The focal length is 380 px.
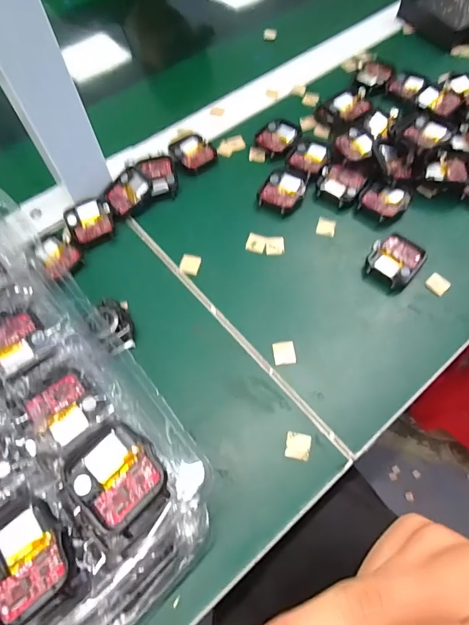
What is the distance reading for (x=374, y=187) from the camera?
0.342 meters

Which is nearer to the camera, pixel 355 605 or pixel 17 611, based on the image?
pixel 355 605

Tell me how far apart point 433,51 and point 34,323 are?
0.533m

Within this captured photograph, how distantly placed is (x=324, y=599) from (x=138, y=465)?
0.094 metres

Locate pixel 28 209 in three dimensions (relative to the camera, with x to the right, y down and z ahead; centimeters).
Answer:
(-18.6, -9.2, 34.6)

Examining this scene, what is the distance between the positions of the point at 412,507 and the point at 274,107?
890 millimetres

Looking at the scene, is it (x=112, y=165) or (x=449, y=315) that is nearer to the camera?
(x=449, y=315)

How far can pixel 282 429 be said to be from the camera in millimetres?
257

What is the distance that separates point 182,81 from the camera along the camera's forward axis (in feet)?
3.834

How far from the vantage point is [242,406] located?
26.4 cm

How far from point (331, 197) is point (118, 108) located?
3.695 ft

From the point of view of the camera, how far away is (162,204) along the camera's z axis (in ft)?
1.146

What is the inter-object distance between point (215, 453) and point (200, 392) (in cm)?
4.2

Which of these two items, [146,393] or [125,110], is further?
[125,110]

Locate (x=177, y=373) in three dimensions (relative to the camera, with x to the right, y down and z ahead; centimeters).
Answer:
(-4.1, 4.4, 27.4)

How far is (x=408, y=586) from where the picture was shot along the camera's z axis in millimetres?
133

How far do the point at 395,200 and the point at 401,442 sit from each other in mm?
783

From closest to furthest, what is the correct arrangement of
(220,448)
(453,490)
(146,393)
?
(146,393) < (220,448) < (453,490)

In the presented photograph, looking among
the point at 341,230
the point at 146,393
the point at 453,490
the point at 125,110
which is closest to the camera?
the point at 146,393

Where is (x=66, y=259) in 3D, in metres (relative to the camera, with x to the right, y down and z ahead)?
(-0.138, -0.044, 0.315)

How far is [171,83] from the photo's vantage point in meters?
1.178

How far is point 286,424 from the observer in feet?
0.847

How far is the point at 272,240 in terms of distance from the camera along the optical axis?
329 mm
